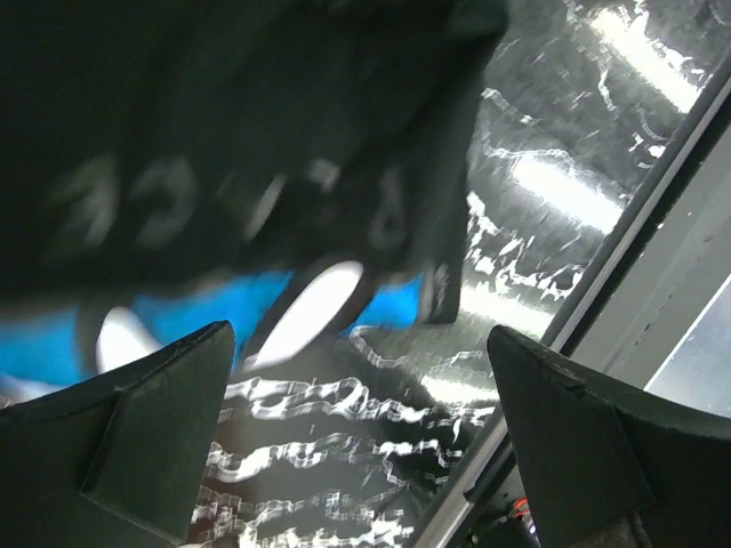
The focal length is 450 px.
<question>From the viewpoint of this shot, is pixel (x=639, y=532) under 5.1 cm away? True or false?</question>
<answer>False</answer>
<question>Say the depth of pixel (x=463, y=452).</question>
<answer>~37.3 cm</answer>
<question>Tell me the distance between pixel (x=216, y=331) and pixel (x=611, y=182).</question>
<answer>~27.9 cm</answer>
<question>Which is closer to the camera if you compare pixel (x=448, y=101) and pixel (x=640, y=399)?</question>
<answer>Pixel (x=640, y=399)</answer>
<question>Need depth of pixel (x=611, y=182) from the camera.</question>
<answer>~29.8 cm</answer>
<question>Which is more close to camera, pixel (x=438, y=336) or pixel (x=216, y=331)?</question>
<answer>Pixel (x=216, y=331)</answer>
<question>Q: distance between pixel (x=448, y=101) and pixel (x=639, y=532)?</question>
<answer>~20.2 cm</answer>
